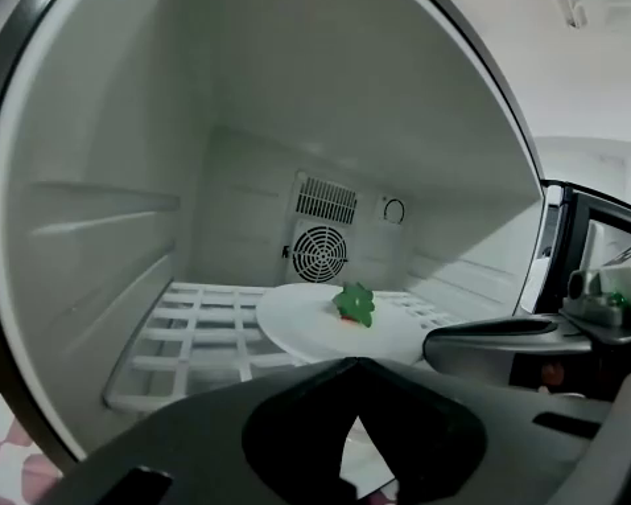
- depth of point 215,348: 11.9 centimetres
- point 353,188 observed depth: 27.8 centimetres
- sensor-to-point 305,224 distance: 26.0 centimetres
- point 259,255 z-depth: 25.2 centimetres
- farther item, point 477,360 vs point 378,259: Point 378,259
